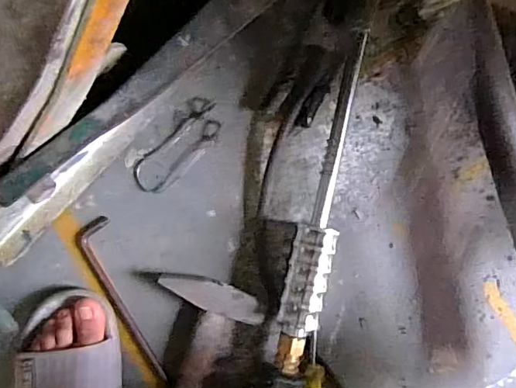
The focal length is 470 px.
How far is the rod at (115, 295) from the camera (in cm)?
49.7
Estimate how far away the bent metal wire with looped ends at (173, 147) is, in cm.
50.3
